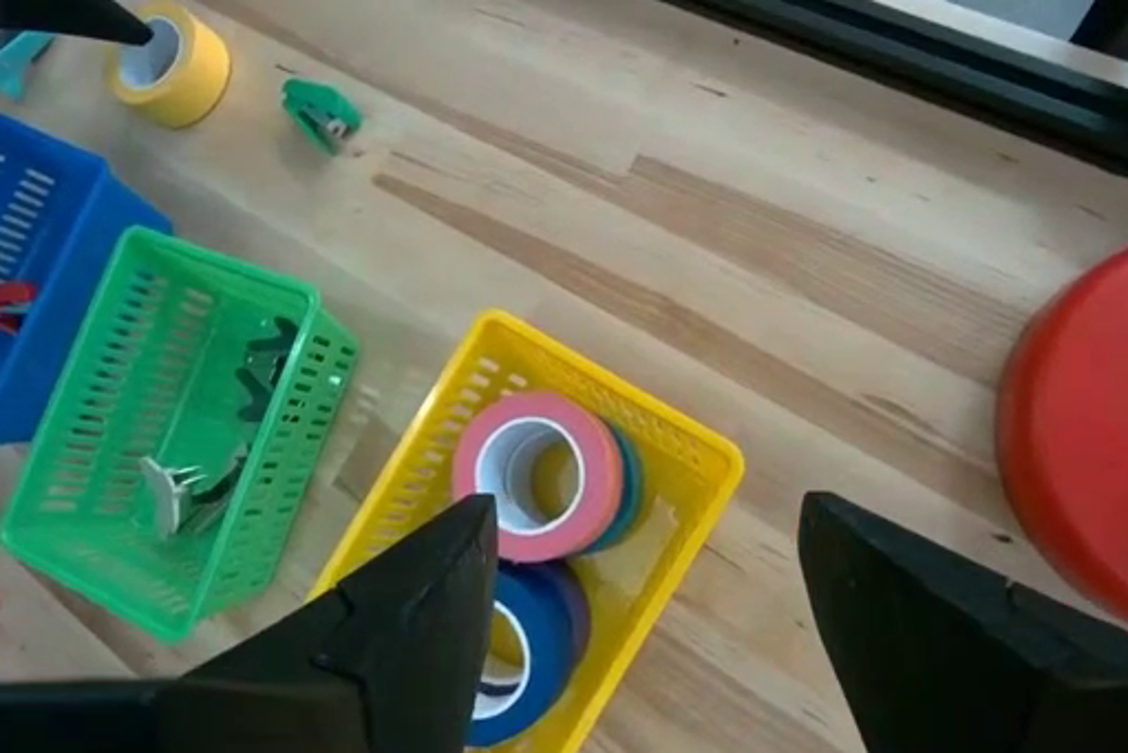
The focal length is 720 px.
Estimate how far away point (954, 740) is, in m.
0.070
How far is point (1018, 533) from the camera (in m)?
0.263
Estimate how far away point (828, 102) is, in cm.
30.6
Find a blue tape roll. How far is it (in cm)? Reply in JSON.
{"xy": [530, 608], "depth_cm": 25.0}
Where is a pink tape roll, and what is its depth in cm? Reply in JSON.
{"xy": [530, 420], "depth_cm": 26.1}
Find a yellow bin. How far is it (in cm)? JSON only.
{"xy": [506, 361], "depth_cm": 28.8}
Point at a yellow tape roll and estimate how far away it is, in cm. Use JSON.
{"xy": [168, 76], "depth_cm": 37.2}
